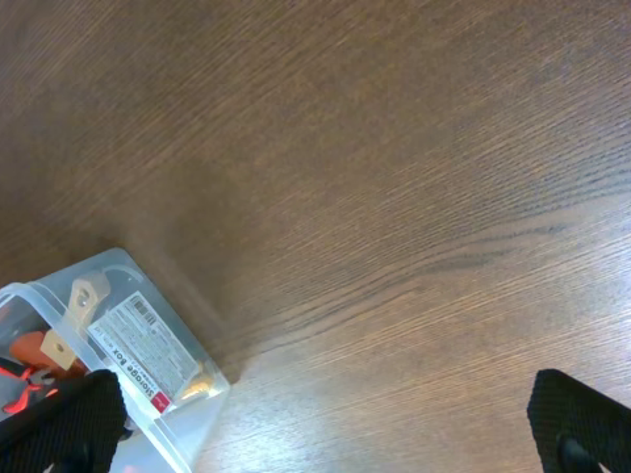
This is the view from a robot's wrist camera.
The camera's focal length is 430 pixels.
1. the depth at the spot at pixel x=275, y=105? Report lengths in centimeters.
~28.5 centimeters.
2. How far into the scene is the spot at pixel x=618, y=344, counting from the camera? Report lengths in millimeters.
~278 millimeters.
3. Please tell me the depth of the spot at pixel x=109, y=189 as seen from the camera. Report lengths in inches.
~13.5 inches.
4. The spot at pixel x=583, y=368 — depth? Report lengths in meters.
~0.291 meters.
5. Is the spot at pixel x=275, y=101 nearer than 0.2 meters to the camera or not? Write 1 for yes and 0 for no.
0
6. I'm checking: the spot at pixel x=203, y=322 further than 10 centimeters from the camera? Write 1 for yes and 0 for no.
1
